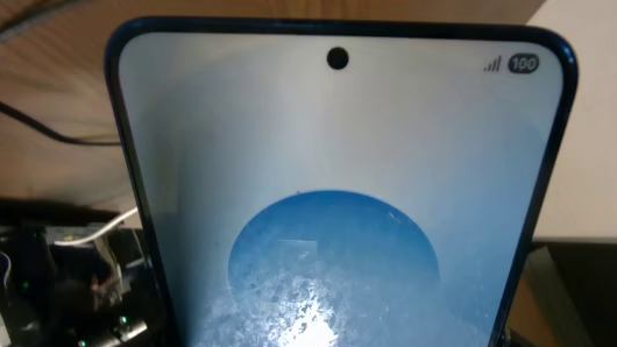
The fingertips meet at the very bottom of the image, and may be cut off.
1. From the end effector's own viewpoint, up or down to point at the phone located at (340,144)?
up
